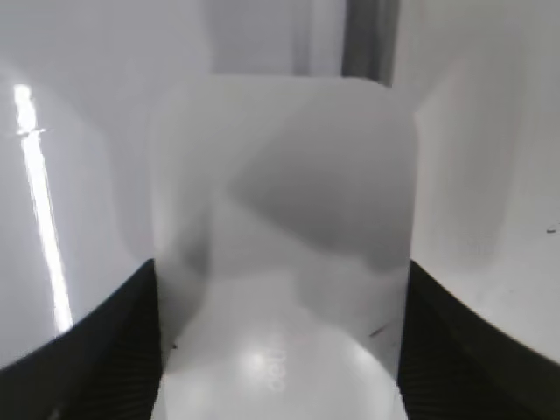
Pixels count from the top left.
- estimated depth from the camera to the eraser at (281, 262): 10.4 cm
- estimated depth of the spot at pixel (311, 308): 10.8 cm
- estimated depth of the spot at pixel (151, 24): 15.3 cm
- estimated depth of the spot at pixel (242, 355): 11.4 cm
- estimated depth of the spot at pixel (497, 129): 16.1 cm
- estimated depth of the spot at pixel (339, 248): 10.3 cm
